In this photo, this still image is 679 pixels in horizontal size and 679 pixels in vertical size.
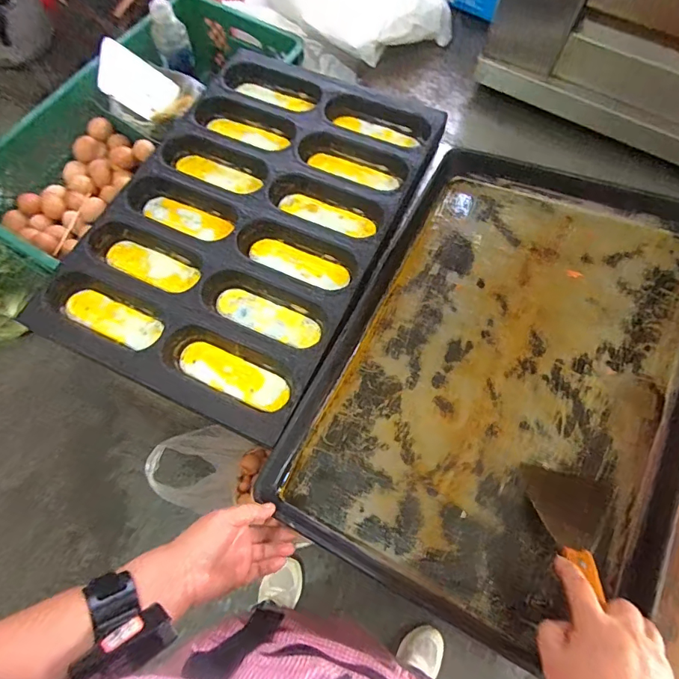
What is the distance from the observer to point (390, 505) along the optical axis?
51.8 cm

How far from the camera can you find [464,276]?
25.62 inches

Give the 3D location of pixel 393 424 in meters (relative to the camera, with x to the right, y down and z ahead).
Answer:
(0.070, 0.109, 0.566)

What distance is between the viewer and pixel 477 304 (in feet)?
2.05

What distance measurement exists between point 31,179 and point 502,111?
37.31 inches

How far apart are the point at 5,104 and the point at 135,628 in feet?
8.19

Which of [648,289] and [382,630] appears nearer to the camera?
[648,289]

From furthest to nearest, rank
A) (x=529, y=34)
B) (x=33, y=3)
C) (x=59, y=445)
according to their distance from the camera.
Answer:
1. (x=33, y=3)
2. (x=59, y=445)
3. (x=529, y=34)

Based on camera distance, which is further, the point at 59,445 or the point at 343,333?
the point at 59,445

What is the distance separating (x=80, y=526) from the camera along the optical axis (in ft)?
4.07

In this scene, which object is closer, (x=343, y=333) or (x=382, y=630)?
(x=343, y=333)

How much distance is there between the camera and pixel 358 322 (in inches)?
23.61

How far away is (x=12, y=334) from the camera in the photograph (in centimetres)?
138.5

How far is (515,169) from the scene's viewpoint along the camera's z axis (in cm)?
70.6

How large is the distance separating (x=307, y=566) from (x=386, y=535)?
812 millimetres

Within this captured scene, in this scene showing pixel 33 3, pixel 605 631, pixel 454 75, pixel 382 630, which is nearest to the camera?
pixel 605 631

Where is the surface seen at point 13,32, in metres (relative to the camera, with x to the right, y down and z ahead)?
(-1.168, -1.101, 1.582)

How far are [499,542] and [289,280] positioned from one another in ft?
1.34

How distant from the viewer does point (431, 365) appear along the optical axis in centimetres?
59.5

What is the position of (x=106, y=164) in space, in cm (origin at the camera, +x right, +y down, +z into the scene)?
(-48.1, -36.2, 91.1)

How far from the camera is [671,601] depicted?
0.51m

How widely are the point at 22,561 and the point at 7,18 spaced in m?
1.81

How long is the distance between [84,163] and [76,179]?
0.135 feet
